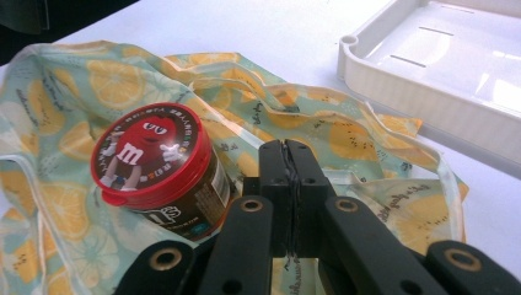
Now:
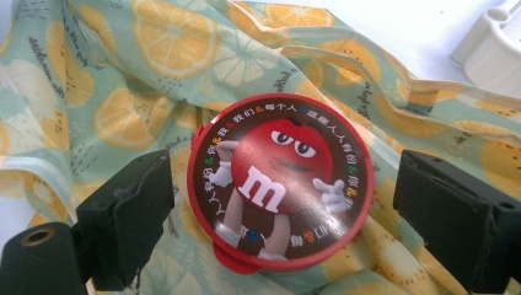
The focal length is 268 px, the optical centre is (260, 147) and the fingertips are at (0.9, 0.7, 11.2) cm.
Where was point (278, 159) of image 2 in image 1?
[143, 137]
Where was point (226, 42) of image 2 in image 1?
[148, 80]
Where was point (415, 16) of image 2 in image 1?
[315, 49]
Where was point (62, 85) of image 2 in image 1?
[37, 118]
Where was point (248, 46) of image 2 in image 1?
[162, 80]
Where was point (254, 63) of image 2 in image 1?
[168, 92]
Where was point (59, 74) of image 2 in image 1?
[36, 112]
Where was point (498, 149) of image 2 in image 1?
[339, 127]
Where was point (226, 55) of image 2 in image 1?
[150, 89]
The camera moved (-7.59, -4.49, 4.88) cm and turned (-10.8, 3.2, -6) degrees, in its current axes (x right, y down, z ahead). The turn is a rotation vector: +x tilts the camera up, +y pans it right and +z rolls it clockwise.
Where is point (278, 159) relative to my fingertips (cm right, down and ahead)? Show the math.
Match in image 1: (143, 137)
Lens distortion: small
Without the rotation = (143, 137) rotated by (10.8, -3.2, 6) degrees = (125, 71)
Parallax in x = 125 − 278 = -153 px
Pixels from centre = 125 − 260 = -135 px
Depth = (focal length × move right − pixels from centre × move ahead) / parallax = (268 × (-7.59) − (-135) × 4.88) / (-153) = (-2034.12 − (-658.8)) / (-153) = -1375.32 / (-153) = 9.0 cm
Right of the camera = (x − centre x) × depth / focal length = (278 − 260) × 9.0 / 268 = 0.6 cm
Down from the camera = (y − centre y) × depth / focal length = (159 − 147) × 9.0 / 268 = 0.4 cm
From the fingertips = (right, down, depth) − fingertips = (0.6, 0.4, 9.0) − (0.9, 0.7, 11.2) = (-0.3, -0.3, -2.2) cm
If I closed now, would that point be between the fingertips? yes
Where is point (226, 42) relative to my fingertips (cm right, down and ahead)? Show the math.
Match in image 1: (148, 80)
Lens distortion: small
Without the rotation = (148, 80) rotated by (10.8, -3.2, 6) degrees = (132, 7)
Parallax in x = 132 − 226 = -94 px
Pixels from centre = 132 − 260 = -128 px
Depth = (focal length × move right − pixels from centre × move ahead) / parallax = (268 × (-7.59) − (-128) × 4.88) / (-94) = (-2034.12 − (-624.64)) / (-94) = -1409.48 / (-94) = 15.0 cm
Right of the camera = (x − centre x) × depth / focal length = (226 − 260) × 15.0 / 268 = -1.9 cm
Down from the camera = (y − centre y) × depth / focal length = (42 − 147) × 15.0 / 268 = -5.9 cm
From the fingertips = (right, down, depth) − fingertips = (-1.9, -5.9, 15.0) − (0.9, 0.7, 11.2) = (-2.8, -6.6, 3.8) cm
If I closed now, would that point be between the fingertips? no
